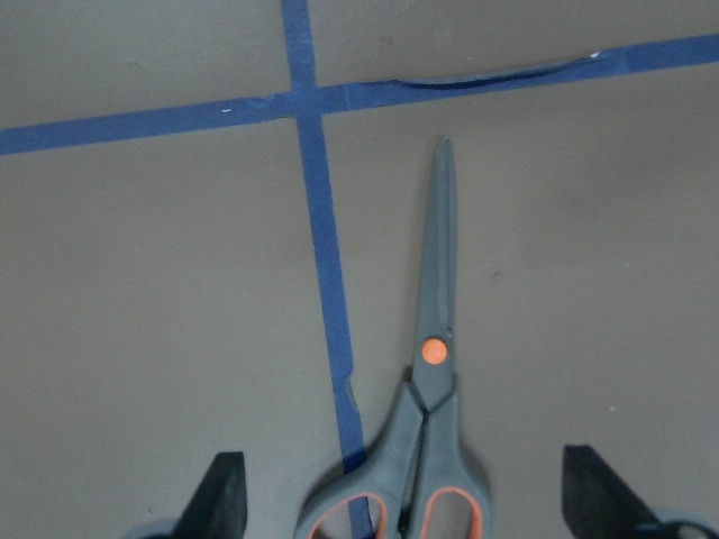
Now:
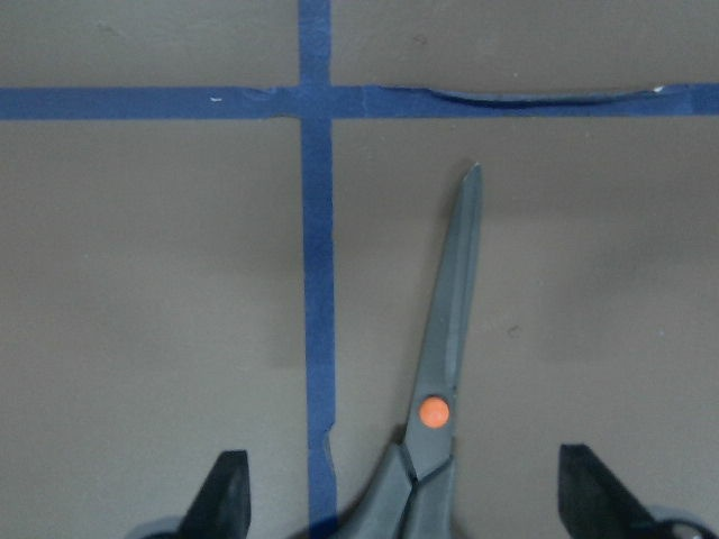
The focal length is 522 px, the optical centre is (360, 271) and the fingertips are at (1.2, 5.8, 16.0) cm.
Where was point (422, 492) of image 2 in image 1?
[432, 421]
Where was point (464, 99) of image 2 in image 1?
[429, 84]
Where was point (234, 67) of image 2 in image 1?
[238, 83]
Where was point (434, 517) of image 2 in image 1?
[444, 440]
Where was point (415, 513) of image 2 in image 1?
[428, 438]
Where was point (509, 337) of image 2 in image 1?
[492, 281]
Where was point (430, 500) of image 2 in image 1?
[440, 426]
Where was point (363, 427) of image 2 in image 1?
[378, 369]
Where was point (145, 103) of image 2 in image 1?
[170, 121]
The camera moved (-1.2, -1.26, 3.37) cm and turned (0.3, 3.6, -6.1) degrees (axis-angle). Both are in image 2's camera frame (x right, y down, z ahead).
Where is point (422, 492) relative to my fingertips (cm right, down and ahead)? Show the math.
In image 1: (432, 421)
Lens distortion: small
Corrected for the turn = (432, 421) rotated by (-0.3, -3.6, 6.1) degrees = (383, 428)
Parallax in y = 428 - 492 = -64 px
Pixels from centre = 428 - 271 = 157 px
Depth = (focal length × move down - pixels from centre × move ahead) / parallax = (522 × (-1.26) - 157 × 3.37) / (-64) = (-657.72 - 529.09) / (-64) = -1186.81 / (-64) = 18.5 cm
Right of the camera = (x - centre x) × depth / focal length = (422 - 360) × 18.5 / 522 = 2.2 cm
Down from the camera = (y - centre y) × depth / focal length = (492 - 271) × 18.5 / 522 = 7.8 cm
Offset = (right, down, depth) - fingertips = (2.2, 7.8, 18.5) - (1.2, 5.8, 16.0) = (1.0, 2.0, 2.5) cm
Between the fingers? no
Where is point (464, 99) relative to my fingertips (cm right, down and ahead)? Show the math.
In image 1: (429, 84)
Lens distortion: small
Corrected for the turn = (429, 84) rotated by (-0.3, -3.6, 6.1) degrees = (415, 95)
Parallax in x = 415 - 464 = -49 px
Pixels from centre = 415 - 360 = 55 px
Depth = (focal length × move right - pixels from centre × move ahead) / parallax = (522 × (-1.2) - 55 × 3.37) / (-49) = (-626.4 - 185.35) / (-49) = -811.75 / (-49) = 16.6 cm
Right of the camera = (x - centre x) × depth / focal length = (464 - 360) × 16.6 / 522 = 3.3 cm
Down from the camera = (y - centre y) × depth / focal length = (99 - 271) × 16.6 / 522 = -5.5 cm
Offset = (right, down, depth) - fingertips = (3.3, -5.5, 16.6) - (1.2, 5.8, 16.0) = (2.1, -11.3, 0.6) cm
Between the fingers? no
